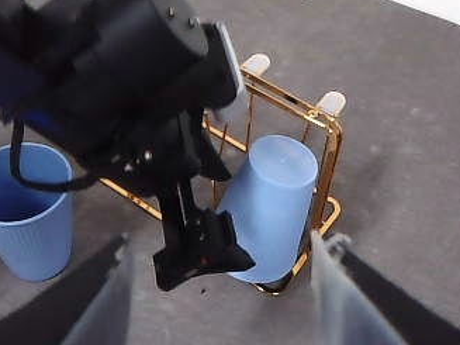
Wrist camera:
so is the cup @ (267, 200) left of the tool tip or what nope
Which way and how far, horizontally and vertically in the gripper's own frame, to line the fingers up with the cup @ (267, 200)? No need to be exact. It's 3 cm to the right and 15 cm down in the gripper's frame.
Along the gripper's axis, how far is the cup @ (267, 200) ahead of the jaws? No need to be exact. 31 cm ahead.
